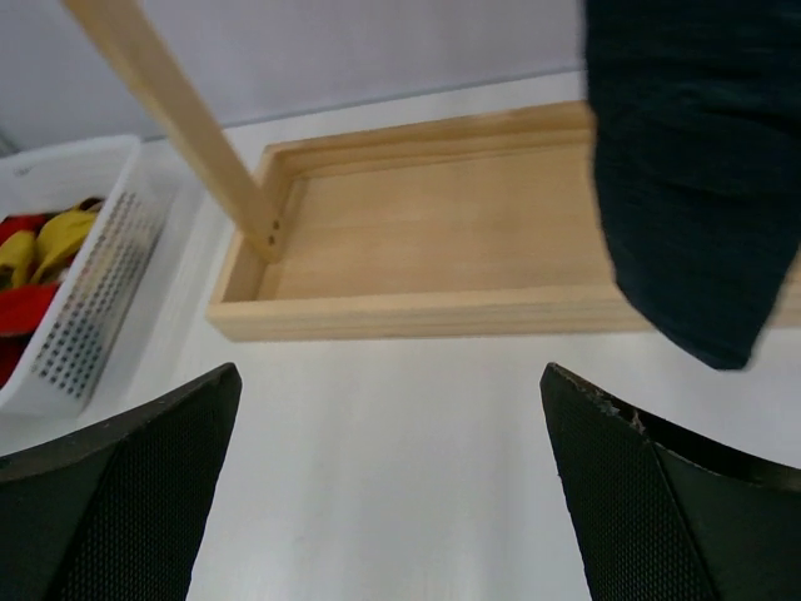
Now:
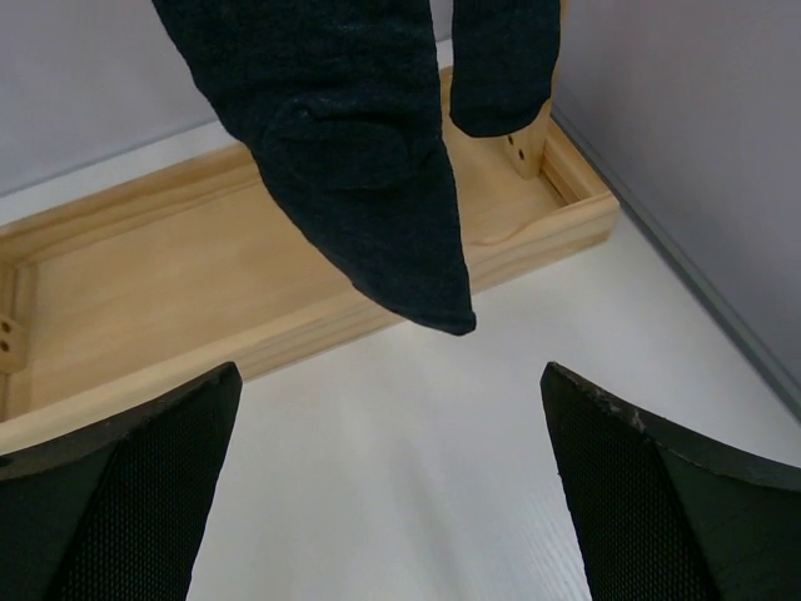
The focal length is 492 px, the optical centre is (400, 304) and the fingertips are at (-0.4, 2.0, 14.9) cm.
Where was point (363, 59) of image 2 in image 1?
[796, 54]
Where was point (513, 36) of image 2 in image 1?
out of view
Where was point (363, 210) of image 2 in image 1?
[685, 212]
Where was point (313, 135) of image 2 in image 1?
[689, 125]
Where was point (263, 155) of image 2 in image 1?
[611, 133]
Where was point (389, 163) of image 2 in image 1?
[761, 172]
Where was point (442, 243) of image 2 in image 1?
[761, 269]
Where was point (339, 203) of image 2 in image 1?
[663, 198]
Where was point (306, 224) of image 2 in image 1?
[611, 210]
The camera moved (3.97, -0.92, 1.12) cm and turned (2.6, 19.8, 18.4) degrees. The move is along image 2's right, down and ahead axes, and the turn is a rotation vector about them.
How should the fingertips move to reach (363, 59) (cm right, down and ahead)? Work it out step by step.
Match in image 1: (796, 54)
Lens distortion: small
Without the rotation = (796, 54) rotated by (-2.6, -19.8, -18.4) degrees = (494, 49)
Parallax in x = 494 − 363 = 131 px
Pixels from centre = 494 − 400 = 94 px
Depth = (focal length × move right − pixels from centre × move ahead) ÷ parallax = (492 × 3.97 − 94 × 1.12) ÷ 131 = (1953.24 − 105.28) ÷ 131 = 1847.96 ÷ 131 = 14.1 cm
Right of the camera = (x − centre x) × depth ÷ focal length = (363 − 400) × 14.1 ÷ 492 = -1.1 cm
Down from the camera = (y − centre y) × depth ÷ focal length = (59 − 304) × 14.1 ÷ 492 = -7.0 cm
Offset = (right, down, depth) − fingertips = (-1.1, -7.0, 14.1) − (-0.4, 2.0, 14.9) = (-0.7, -9.0, -0.8) cm
Between the fingers? no
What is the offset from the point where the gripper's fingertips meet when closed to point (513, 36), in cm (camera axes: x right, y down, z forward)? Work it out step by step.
Match in image 1: out of view, so can't triangulate
Depth ≈ 29.4 cm
Right of the camera ≈ 6.9 cm
Down from the camera ≈ -16.2 cm
Offset = (right, down, depth) − fingertips = (6.9, -16.2, 29.4) − (-0.4, 2.0, 14.9) = (7.3, -18.2, 14.5) cm
Between the fingers? no
